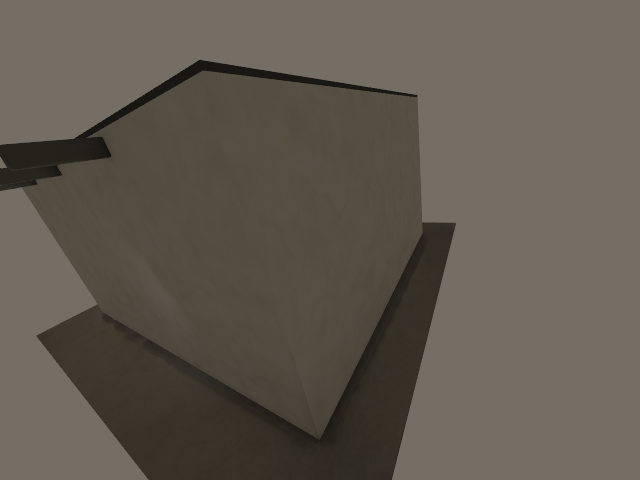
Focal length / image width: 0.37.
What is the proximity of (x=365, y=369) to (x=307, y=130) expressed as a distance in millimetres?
2985

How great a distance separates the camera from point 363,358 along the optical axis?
3399mm

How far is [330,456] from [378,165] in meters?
3.585

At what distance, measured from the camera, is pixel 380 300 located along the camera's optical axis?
4026mm

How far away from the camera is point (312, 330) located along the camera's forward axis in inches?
93.06

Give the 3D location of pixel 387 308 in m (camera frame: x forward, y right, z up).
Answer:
(4.239, 1.175, -1.192)

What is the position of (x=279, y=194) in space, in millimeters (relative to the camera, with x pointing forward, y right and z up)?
(1888, -314, 353)

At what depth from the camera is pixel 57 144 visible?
2.018m

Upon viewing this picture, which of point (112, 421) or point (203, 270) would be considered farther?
point (112, 421)

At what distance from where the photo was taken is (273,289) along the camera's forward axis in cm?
188.1

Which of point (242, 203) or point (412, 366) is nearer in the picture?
point (242, 203)

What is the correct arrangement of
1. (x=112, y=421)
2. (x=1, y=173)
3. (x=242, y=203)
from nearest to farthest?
(x=242, y=203) → (x=1, y=173) → (x=112, y=421)

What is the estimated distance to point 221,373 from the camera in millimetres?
3328

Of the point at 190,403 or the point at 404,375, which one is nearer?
the point at 404,375

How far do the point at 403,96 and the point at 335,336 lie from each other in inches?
175.23

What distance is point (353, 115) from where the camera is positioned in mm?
2888

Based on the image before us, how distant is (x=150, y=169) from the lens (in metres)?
2.055

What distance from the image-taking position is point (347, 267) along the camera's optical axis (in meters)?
2.941

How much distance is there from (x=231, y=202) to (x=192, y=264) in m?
1.081

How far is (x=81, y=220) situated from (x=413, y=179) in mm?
6181

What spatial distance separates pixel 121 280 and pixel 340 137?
411.4 cm

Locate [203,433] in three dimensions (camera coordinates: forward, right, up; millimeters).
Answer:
(2873, -1374, -2283)

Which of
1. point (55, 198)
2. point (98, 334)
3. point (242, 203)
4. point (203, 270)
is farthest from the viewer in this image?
point (98, 334)
